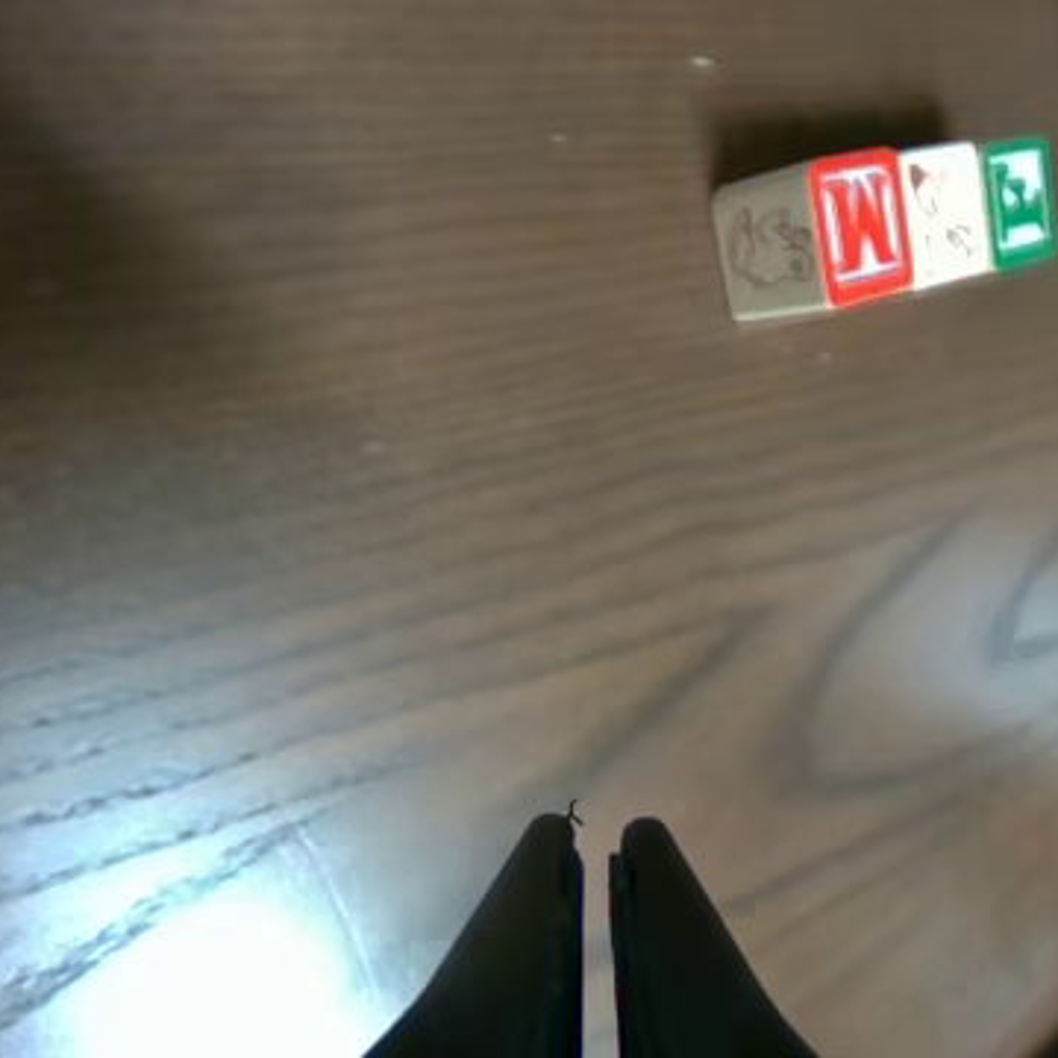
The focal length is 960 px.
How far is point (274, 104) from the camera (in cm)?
16.2
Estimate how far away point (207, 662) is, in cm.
16.2
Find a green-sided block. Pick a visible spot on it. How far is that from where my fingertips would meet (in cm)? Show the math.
Where the fingertips would meet: at (587, 868), depth ≈ 9.5 cm
Green-sided block: at (1018, 166), depth ≈ 23.4 cm
Forward = object depth − fingertip depth = 23.4 − 9.5 = 13.9 cm
Right of the fingertips ≈ 10.5 cm
Down from the fingertips ≈ -12.4 cm
Straight-line distance = √(forward² + right² + down²) = √(13.9² + 10.5² + (-12.4)²) = 21.4 cm
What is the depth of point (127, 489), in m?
0.153
